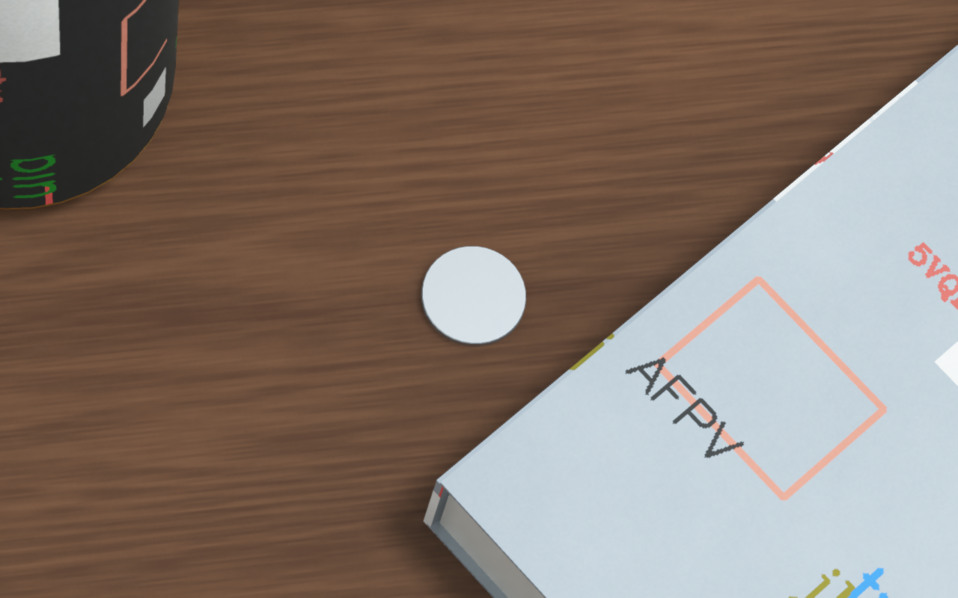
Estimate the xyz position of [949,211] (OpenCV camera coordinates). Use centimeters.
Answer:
(9.5, -1.8, 63.0)

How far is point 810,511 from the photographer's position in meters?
0.604

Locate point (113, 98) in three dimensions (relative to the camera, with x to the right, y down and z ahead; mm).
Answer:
(-70, -38, 599)

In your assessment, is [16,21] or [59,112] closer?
[16,21]

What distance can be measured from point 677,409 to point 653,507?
0.021m

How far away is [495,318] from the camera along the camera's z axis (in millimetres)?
639

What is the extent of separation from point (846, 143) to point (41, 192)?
0.162m

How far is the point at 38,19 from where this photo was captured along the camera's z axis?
0.552 m

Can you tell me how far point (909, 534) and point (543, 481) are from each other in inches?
2.82

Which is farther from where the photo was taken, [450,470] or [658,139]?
[658,139]

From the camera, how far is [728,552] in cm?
59.9

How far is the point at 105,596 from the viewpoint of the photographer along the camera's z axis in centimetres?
61.1

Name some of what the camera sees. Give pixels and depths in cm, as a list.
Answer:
- coin [473, 296]: 64.0 cm

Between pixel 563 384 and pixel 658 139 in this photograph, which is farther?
pixel 658 139

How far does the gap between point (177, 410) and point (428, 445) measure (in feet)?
0.167

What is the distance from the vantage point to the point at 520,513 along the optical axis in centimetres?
59.7

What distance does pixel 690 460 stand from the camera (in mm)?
605

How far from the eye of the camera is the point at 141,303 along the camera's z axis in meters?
0.634
